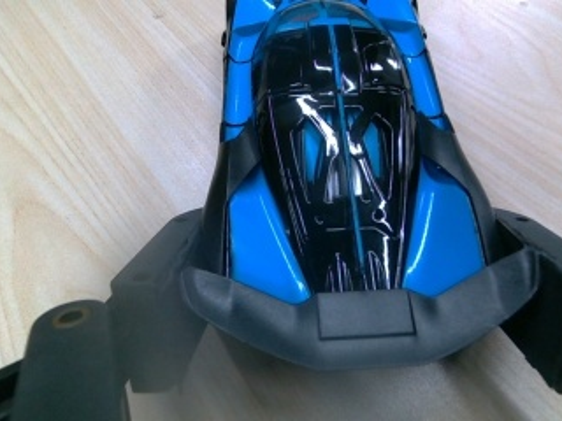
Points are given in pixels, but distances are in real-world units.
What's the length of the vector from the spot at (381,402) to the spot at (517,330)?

36 mm

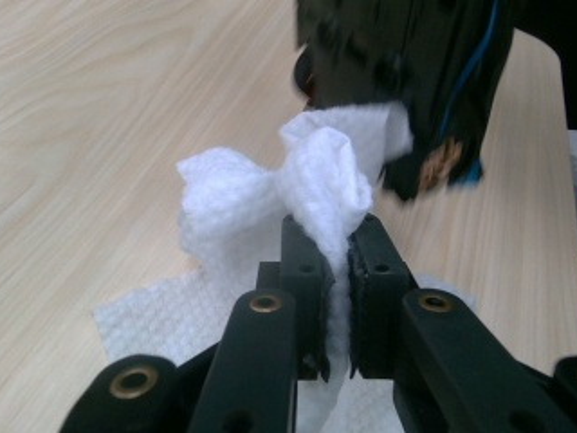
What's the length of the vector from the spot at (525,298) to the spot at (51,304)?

187 mm

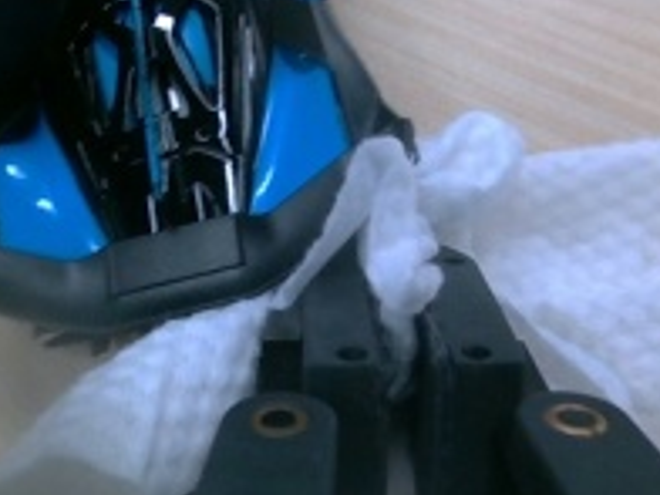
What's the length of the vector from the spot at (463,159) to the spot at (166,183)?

41 mm

